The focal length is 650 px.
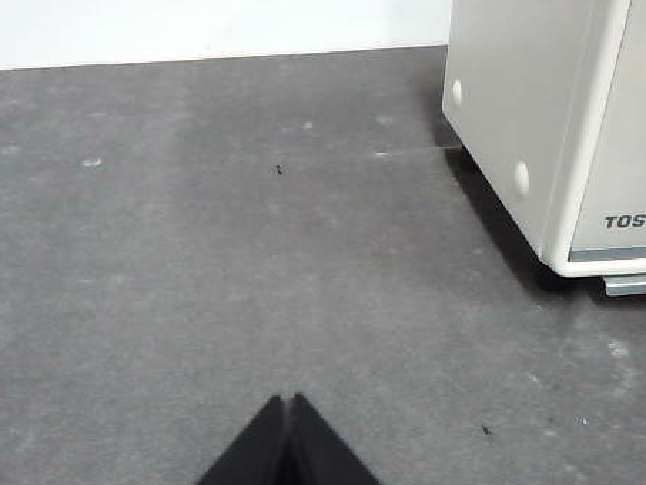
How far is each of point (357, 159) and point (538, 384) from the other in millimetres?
245

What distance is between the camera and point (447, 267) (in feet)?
1.203

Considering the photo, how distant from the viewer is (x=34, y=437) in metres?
0.264

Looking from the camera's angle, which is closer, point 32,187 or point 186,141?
point 32,187

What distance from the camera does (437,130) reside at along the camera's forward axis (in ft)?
1.742

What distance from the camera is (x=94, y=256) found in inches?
14.99

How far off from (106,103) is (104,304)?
320mm

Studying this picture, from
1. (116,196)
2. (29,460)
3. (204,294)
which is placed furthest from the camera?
(116,196)

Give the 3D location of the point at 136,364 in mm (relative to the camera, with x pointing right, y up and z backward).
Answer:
(-88, -58, -300)

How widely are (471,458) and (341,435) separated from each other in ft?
0.168

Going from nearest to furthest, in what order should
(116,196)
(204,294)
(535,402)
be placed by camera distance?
(535,402) → (204,294) → (116,196)

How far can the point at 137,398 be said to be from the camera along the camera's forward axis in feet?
0.926

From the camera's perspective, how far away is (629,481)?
24.6 cm

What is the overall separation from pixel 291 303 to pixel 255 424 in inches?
9.11

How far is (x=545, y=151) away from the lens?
1.019ft

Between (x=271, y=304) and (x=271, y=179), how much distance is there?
14.7cm

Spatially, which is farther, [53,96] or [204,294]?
[53,96]

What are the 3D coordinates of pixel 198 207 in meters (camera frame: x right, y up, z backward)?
(-0.083, 0.023, -0.429)

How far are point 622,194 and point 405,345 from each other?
4.63 inches

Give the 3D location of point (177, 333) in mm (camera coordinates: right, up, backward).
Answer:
(-73, -45, -320)

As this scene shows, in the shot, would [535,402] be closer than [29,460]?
No

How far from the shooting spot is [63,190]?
0.452 meters

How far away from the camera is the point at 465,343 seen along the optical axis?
31.2 cm
